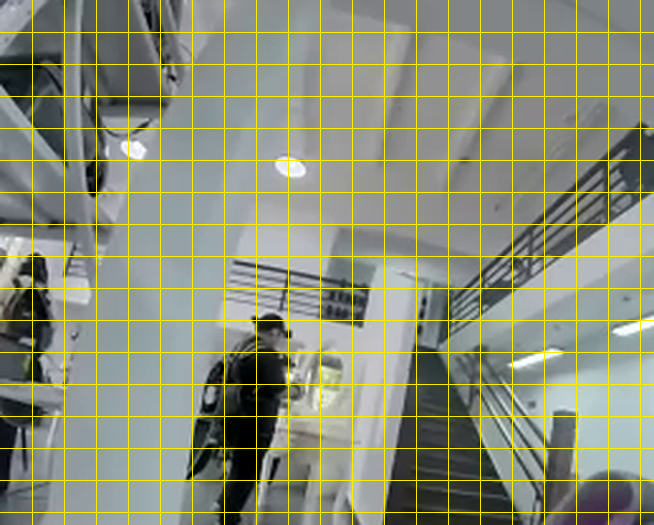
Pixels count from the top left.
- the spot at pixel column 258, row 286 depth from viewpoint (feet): 20
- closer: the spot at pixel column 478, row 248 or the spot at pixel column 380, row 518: spot at pixel column 380, row 518
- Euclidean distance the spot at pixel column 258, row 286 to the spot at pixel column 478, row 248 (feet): 12
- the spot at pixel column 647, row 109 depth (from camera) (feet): 5
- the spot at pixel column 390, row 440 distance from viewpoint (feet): 8
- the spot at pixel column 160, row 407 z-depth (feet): 2
